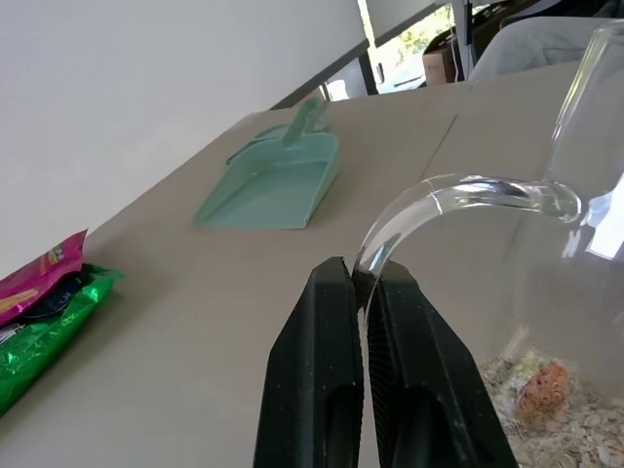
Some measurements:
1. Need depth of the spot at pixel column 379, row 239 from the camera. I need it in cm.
8 cm
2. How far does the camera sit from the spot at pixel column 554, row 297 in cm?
18 cm
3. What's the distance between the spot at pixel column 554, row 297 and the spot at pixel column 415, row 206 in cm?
15 cm
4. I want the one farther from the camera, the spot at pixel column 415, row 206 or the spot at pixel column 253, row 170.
The spot at pixel column 253, row 170
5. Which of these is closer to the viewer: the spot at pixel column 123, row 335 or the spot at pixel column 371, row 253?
The spot at pixel column 371, row 253
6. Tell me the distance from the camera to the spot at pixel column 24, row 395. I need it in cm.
28 cm
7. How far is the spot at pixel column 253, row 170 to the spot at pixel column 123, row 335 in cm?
24 cm
